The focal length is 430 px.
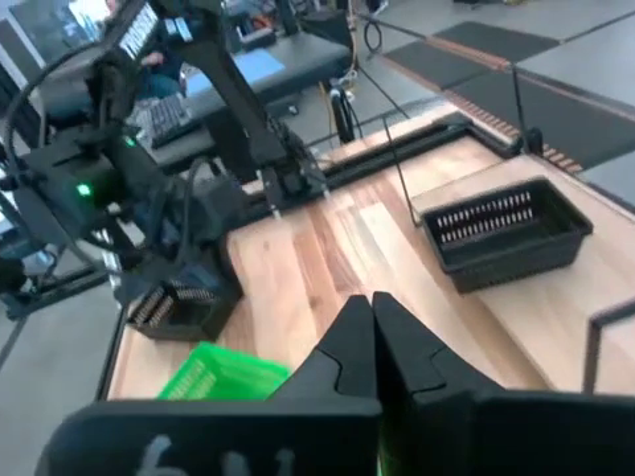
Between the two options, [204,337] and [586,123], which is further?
[586,123]

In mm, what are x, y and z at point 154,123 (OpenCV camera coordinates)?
(-535, -375, 1411)

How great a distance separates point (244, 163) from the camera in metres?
1.26

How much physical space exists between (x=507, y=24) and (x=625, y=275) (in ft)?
14.09

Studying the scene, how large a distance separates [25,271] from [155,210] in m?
0.68

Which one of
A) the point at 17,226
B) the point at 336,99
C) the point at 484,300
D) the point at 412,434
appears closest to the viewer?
the point at 412,434

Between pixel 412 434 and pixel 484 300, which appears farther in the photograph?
pixel 484 300

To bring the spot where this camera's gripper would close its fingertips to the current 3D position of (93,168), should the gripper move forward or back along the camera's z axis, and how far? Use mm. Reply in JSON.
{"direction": "forward", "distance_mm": 263}

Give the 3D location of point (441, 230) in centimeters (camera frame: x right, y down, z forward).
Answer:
(15.7, -0.9, 54.3)

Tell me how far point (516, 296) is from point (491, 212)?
0.372 feet

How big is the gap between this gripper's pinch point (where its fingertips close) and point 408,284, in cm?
50.1

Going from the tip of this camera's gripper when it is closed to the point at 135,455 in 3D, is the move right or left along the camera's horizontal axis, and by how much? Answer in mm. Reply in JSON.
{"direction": "left", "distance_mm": 27}

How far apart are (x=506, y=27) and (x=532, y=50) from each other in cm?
80.2

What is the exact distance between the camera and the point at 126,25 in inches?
17.24

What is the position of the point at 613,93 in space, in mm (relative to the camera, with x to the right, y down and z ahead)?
(1705, -835, 2438)

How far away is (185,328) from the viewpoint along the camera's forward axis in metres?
0.62

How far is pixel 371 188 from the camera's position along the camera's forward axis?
0.83 meters

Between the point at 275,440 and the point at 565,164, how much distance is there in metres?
2.38

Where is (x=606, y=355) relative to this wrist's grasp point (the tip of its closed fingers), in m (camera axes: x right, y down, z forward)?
(0.252, 0.088, 0.275)

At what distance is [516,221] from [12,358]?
291.3cm

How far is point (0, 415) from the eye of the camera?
2120 mm

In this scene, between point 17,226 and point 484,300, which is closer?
point 484,300

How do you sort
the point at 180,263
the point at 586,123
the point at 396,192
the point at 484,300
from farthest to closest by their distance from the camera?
the point at 586,123 > the point at 396,192 > the point at 484,300 > the point at 180,263

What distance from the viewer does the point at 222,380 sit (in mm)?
559

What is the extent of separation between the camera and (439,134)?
0.89 metres

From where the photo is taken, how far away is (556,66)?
293.7cm

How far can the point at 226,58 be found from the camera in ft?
2.06
